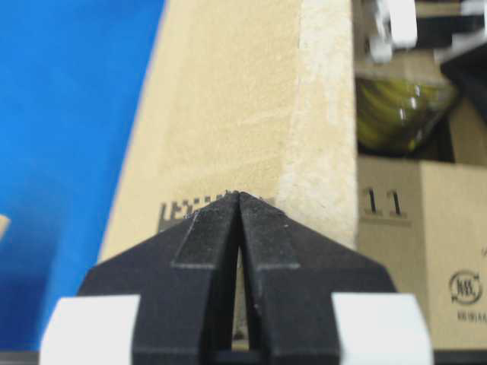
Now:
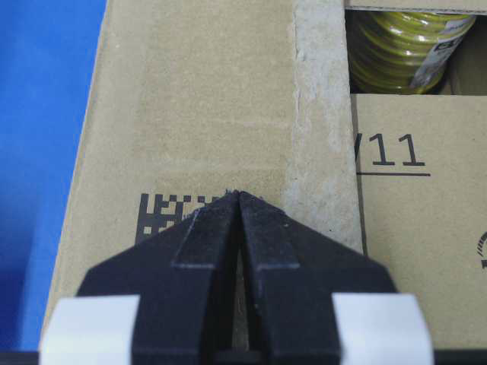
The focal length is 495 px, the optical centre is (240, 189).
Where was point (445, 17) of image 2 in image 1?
[435, 85]
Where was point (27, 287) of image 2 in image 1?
[47, 295]
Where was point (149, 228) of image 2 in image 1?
hidden
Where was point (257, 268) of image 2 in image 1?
on the gripper
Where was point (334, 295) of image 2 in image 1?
on the gripper
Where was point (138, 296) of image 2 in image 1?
on the gripper
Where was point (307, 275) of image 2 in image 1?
on the gripper
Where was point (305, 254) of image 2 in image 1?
on the gripper
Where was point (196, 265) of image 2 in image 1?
on the gripper
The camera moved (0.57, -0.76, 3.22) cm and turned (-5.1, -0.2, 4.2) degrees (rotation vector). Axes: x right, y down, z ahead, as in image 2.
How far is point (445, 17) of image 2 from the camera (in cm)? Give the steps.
In image 1: (435, 85)
Lens distortion: small
Corrected for the turn = (435, 85) rotated by (5.1, 0.2, -4.2) degrees = (432, 23)
Disparity in x = 432 - 445 = -13 px
Pixels from centre = 432 - 240 = 192 px
Depth = (focal length * move right - pixels from centre * move ahead) / disparity = (495 * 0.57 - 192 * 3.22) / (-13) = (282.15 - 618.24) / (-13) = -336.09 / (-13) = 25.9 cm
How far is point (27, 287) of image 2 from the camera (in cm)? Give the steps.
In image 1: (47, 295)
Lens distortion: small
Corrected for the turn = (47, 295) rotated by (5.1, 0.2, -4.2) degrees = (59, 263)
Disparity in x = 59 - 27 = 32 px
Pixels from centre = 59 - 240 = -181 px
Depth = (focal length * move right - pixels from centre * move ahead) / disparity = (495 * 0.57 - (-181) * 3.22) / 32 = (282.15 - (-582.82)) / 32 = 864.97 / 32 = 27.0 cm
